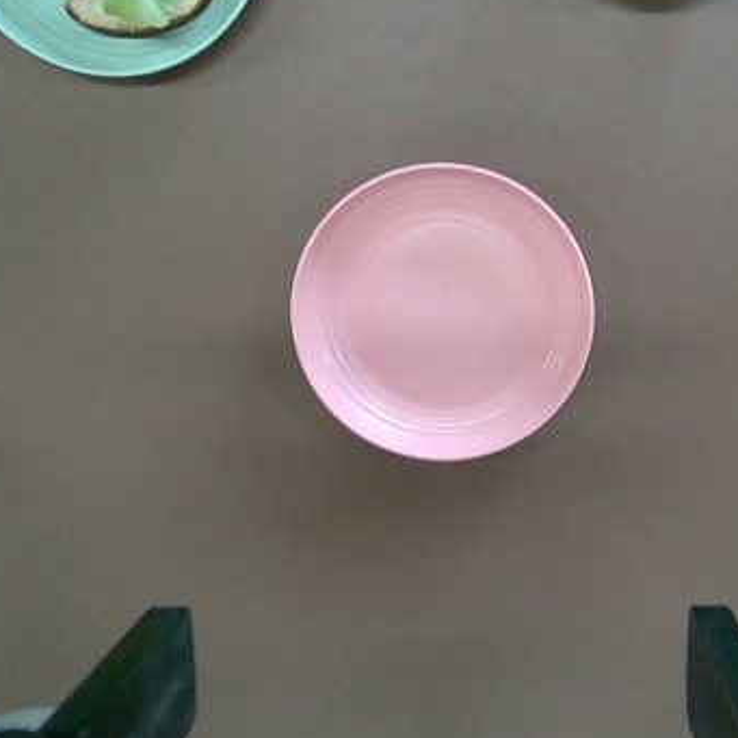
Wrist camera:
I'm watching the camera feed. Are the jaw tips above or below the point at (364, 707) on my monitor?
above
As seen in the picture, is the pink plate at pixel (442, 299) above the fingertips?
yes
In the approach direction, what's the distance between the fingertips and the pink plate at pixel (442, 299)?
16.1 inches
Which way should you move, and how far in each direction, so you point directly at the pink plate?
left: 1.0 inches and up: 1.3 inches
